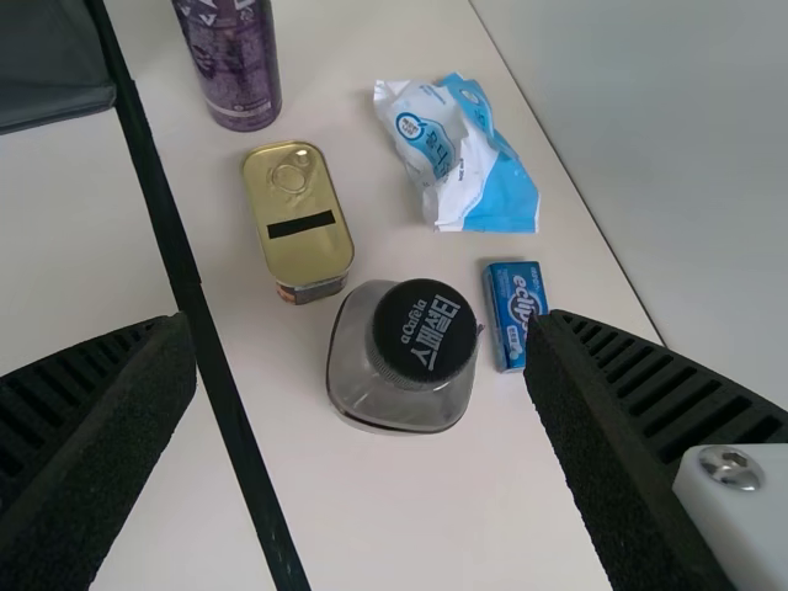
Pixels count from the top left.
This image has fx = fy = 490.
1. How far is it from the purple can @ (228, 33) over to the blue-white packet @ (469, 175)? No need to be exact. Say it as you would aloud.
one hundred sixty-nine millimetres
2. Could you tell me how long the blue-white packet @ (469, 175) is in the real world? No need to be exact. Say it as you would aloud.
one hundred twelve millimetres
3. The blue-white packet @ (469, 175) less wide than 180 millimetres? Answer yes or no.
yes
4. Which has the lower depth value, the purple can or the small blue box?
the purple can
